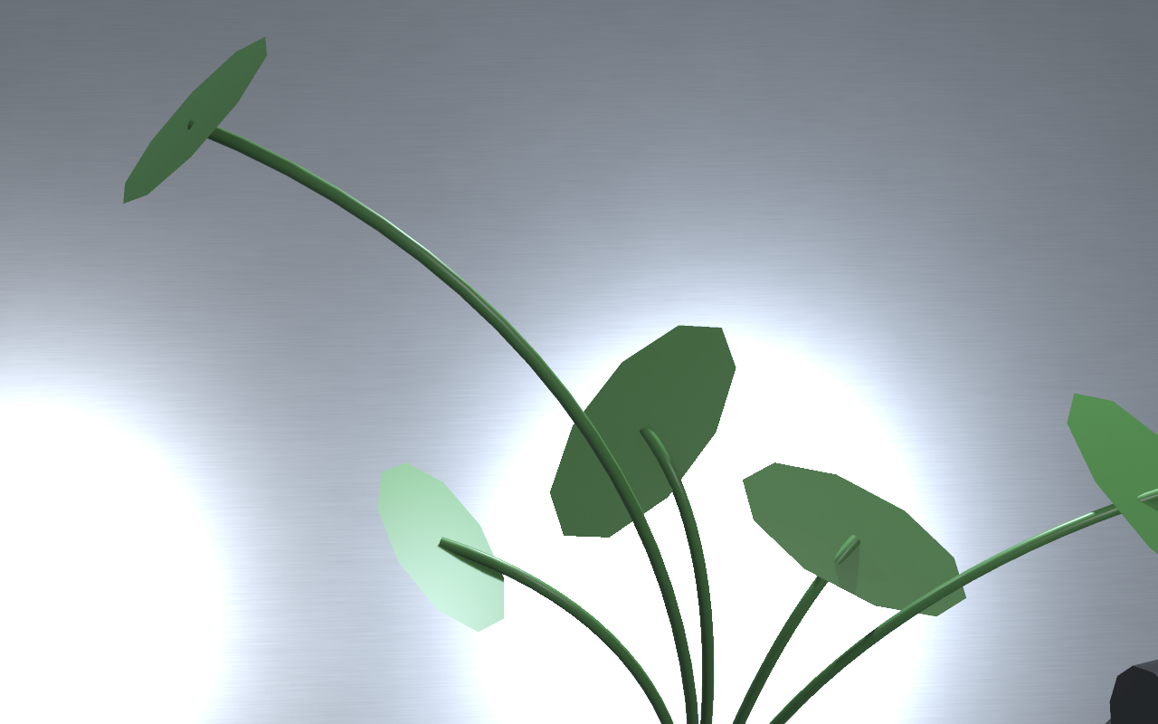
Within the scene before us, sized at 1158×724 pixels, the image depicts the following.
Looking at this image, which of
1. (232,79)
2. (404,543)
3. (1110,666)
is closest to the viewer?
(232,79)

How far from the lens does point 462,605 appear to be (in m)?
0.575

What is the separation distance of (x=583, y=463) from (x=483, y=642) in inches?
13.03

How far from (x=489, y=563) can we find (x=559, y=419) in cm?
37.8

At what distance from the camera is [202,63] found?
1.108 metres

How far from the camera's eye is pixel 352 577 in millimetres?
910

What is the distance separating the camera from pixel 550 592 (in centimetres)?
60.0

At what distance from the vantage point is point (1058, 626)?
919 millimetres

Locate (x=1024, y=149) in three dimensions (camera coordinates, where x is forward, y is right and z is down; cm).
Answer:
(110.9, 25.8, -12.3)

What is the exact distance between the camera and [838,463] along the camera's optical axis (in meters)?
0.968

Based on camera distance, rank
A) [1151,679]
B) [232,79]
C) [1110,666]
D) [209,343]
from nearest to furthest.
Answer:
1. [232,79]
2. [1151,679]
3. [1110,666]
4. [209,343]

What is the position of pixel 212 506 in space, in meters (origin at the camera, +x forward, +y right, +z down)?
(0.929, -0.178, 0.070)

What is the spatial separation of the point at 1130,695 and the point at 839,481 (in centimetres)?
23.3

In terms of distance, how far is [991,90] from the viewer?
1.138 m

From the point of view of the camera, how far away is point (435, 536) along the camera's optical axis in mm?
602

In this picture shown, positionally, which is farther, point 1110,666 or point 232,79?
point 1110,666

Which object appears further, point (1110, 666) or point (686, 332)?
point (1110, 666)

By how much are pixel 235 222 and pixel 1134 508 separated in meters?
0.574

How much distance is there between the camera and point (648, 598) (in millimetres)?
913

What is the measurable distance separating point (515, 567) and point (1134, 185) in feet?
2.051

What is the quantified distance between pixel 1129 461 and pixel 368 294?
1.616ft

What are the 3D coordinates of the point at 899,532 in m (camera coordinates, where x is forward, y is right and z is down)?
(0.633, 0.106, 0.056)

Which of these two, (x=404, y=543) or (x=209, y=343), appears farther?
(x=209, y=343)
